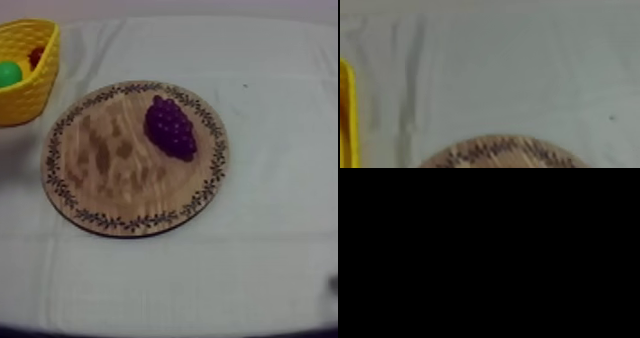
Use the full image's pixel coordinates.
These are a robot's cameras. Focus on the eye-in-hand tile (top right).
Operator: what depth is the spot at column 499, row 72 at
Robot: Roughly 650 millimeters from the viewpoint.
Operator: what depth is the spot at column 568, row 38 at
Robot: Roughly 703 millimeters from the viewpoint.
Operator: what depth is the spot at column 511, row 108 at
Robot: Roughly 618 millimeters from the viewpoint.
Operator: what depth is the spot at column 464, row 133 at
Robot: Roughly 586 millimeters from the viewpoint.
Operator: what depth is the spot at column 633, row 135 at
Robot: Roughly 595 millimeters from the viewpoint.
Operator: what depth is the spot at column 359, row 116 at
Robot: Roughly 579 millimeters from the viewpoint.
